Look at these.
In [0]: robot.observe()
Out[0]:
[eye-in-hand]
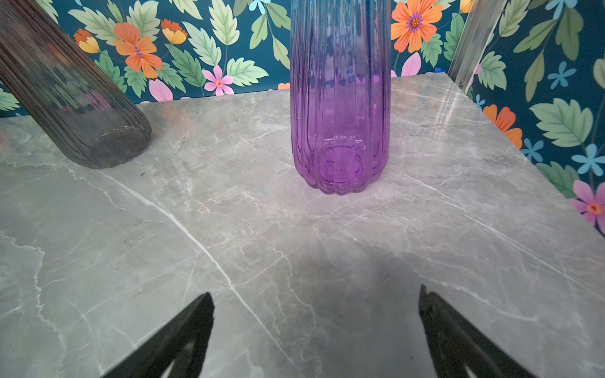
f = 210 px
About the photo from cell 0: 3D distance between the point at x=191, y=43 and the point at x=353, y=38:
349 mm
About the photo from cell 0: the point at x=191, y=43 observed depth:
363 mm
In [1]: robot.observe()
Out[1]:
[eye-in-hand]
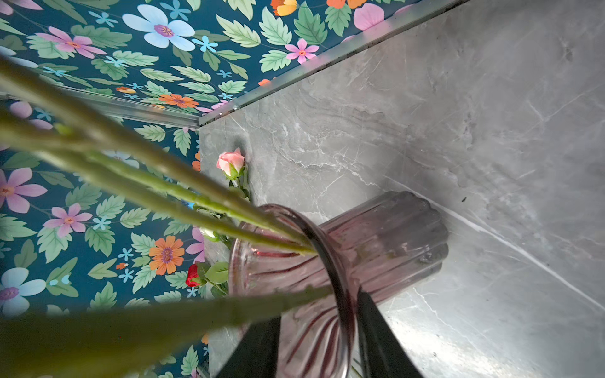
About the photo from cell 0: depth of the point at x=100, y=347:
163 mm
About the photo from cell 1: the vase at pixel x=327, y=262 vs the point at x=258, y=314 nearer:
the point at x=258, y=314
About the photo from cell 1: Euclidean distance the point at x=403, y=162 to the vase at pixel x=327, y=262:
220 mm
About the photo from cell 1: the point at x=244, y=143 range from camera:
493 mm
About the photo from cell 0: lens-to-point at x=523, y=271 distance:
173 mm
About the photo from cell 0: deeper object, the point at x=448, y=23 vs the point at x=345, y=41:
the point at x=448, y=23
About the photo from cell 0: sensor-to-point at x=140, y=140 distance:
307 mm
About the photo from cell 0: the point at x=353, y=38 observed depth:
143 mm
